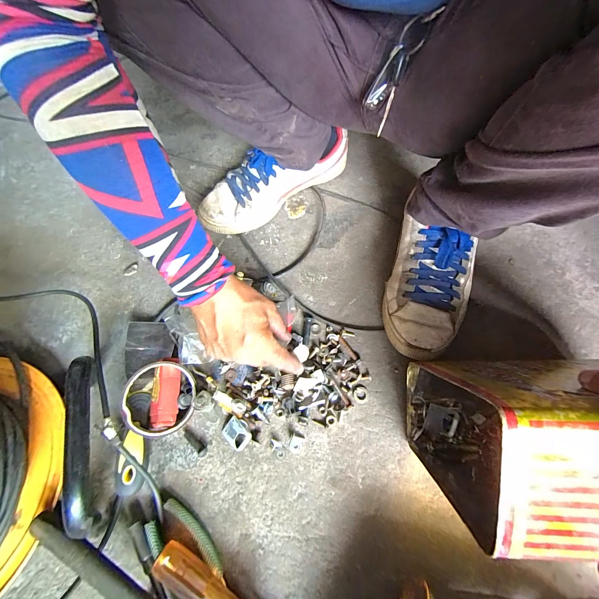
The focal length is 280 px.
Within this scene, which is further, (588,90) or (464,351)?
(464,351)

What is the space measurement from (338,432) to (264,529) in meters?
0.130

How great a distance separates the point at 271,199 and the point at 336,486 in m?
0.409

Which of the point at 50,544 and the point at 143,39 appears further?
the point at 50,544

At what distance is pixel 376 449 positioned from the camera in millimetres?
339

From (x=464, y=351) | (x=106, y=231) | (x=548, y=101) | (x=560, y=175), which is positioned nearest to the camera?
(x=548, y=101)

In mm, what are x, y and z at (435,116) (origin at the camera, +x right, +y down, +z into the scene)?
(116, -157, 241)

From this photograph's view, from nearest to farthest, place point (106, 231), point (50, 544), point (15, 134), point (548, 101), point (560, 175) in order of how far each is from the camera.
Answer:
1. point (548, 101)
2. point (560, 175)
3. point (50, 544)
4. point (106, 231)
5. point (15, 134)

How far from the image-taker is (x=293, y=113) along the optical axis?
36.8cm

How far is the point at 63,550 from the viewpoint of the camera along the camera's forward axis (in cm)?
27.6

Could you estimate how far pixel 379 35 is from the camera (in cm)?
25.7

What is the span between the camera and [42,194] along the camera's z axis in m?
0.547

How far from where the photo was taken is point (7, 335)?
0.427 meters

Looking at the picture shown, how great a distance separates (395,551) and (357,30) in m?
0.514

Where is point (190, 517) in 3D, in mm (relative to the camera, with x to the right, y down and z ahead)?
(-122, 243, 314)

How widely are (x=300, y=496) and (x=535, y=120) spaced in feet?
1.263

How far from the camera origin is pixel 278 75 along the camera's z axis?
0.292 meters

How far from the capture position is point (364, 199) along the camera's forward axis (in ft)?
1.628

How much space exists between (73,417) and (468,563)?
421 millimetres

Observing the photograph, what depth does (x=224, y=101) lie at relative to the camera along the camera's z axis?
32.9cm

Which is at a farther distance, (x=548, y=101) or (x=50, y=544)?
(x=50, y=544)

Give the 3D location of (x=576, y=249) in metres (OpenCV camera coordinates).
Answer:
(0.434, -0.079, 0.442)

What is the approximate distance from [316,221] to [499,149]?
315 millimetres
